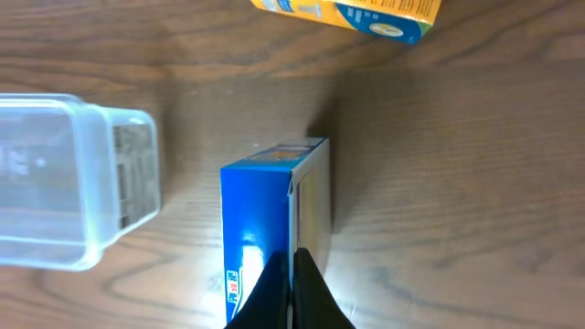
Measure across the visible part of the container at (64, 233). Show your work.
Physical size: about 12.6 cm
Edges: (80, 100), (80, 270)
Apparent size = 270 - 100 = 170 px
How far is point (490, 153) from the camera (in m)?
0.249
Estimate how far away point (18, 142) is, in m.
0.333
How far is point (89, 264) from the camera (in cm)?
22.0
